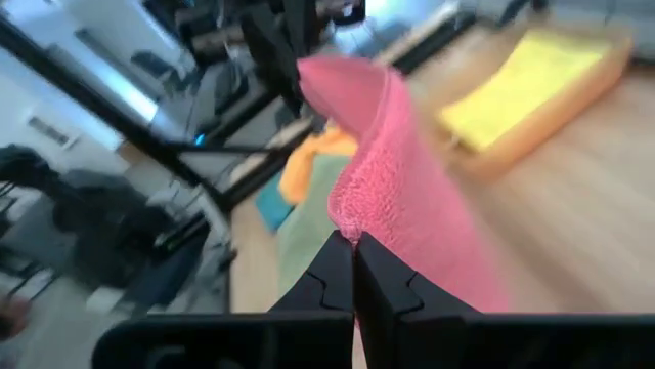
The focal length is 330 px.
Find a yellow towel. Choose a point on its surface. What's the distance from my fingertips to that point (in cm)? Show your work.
Where the fingertips would meet: at (357, 243), depth ≈ 10.9 cm
Yellow towel: at (551, 57), depth ≈ 48.9 cm
Ahead = object depth − fingertip depth = 48.9 − 10.9 = 38.0 cm
Right of the fingertips ≈ 32.4 cm
Down from the fingertips ≈ -20.9 cm
Total distance = √(ahead² + right² + down²) = √(38.0² + 32.4² + (-20.9)²) = 54.1 cm
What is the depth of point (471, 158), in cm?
50.8
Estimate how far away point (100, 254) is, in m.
1.45
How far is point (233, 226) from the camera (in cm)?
79.4
